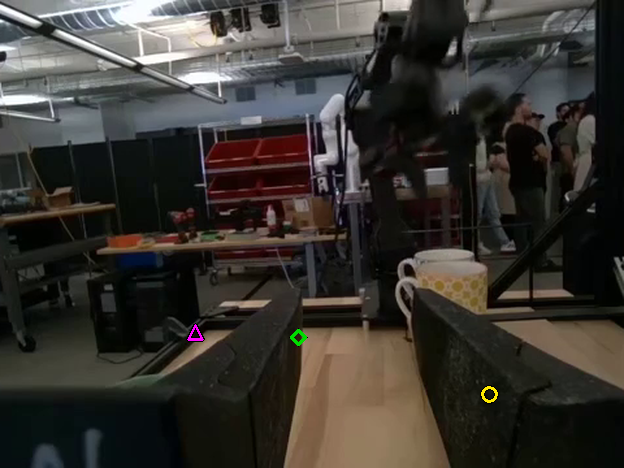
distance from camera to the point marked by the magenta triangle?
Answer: Around 0.79 meters.
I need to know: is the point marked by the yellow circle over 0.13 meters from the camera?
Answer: No.
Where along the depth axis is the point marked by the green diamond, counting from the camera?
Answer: Around 0.10 meters.
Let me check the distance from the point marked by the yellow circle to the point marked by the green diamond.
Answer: Around 0.04 meters.
